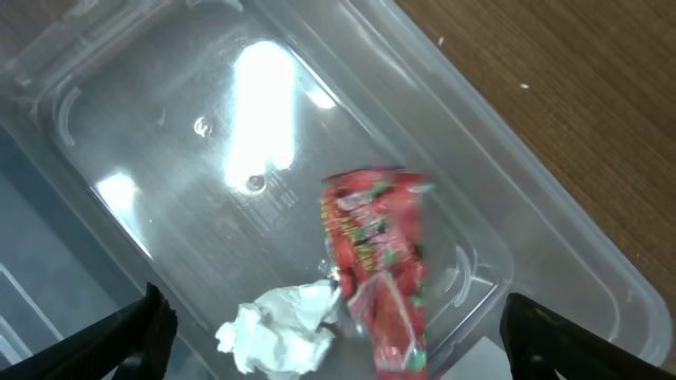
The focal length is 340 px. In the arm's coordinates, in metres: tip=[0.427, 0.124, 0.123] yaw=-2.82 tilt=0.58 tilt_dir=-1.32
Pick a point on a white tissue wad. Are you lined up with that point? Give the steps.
White tissue wad: at (280, 333)
Where the gripper would land: (329, 272)
Error right in the image ≈ -0.025 m
Error up in the image ≈ -0.030 m
Image right, in the arm's axes = (cos(yaw), sin(yaw)) = (cos(-2.82), sin(-2.82)) = (-0.949, -0.316)
Image up, in the arm's axes = (-sin(yaw), cos(yaw)) = (0.316, -0.949)
Move = error right * image right + error up * image up = -0.025 * (-0.949, -0.316) + (-0.030) * (0.316, -0.949) = (0.014, 0.036) m
Goal = tip + move = (0.427, 0.124) + (0.014, 0.036) = (0.441, 0.160) m
Distance to move = sqrt(0.014^2 + 0.036^2) = 0.039 m
Lined up (within 0.02 m)? 0.039 >= 0.02, so no
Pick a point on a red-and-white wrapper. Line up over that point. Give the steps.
Red-and-white wrapper: at (375, 265)
Where the gripper would land: (329, 272)
Error right in the image ≈ 0.025 m
Error up in the image ≈ 0.004 m
Image right, in the arm's axes = (cos(yaw), sin(yaw)) = (cos(-2.82), sin(-2.82)) = (-0.949, -0.316)
Image up, in the arm's axes = (-sin(yaw), cos(yaw)) = (0.316, -0.949)
Move = error right * image right + error up * image up = 0.025 * (-0.949, -0.316) + 0.004 * (0.316, -0.949) = (-0.022, -0.012) m
Goal = tip + move = (0.427, 0.124) + (-0.022, -0.012) = (0.405, 0.112) m
Distance to move = sqrt((-0.022)^2 + (-0.012)^2) = 0.025 m
Lined up before moving (within 0.02 m)? 0.025 >= 0.02, so no
